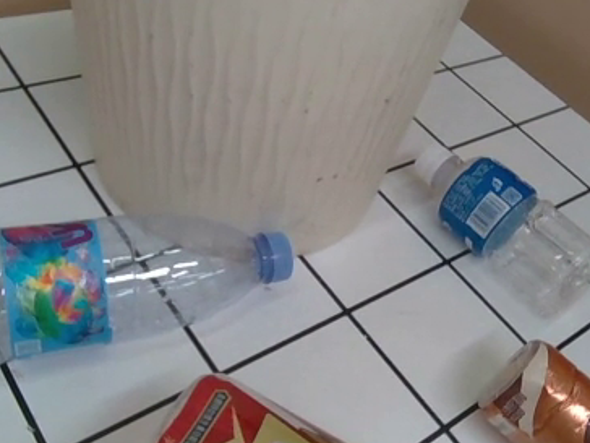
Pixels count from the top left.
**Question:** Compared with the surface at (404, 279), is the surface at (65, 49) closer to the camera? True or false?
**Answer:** False.

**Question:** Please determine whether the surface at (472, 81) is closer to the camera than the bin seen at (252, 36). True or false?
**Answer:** False.

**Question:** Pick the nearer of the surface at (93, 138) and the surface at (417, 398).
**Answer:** The surface at (417, 398).

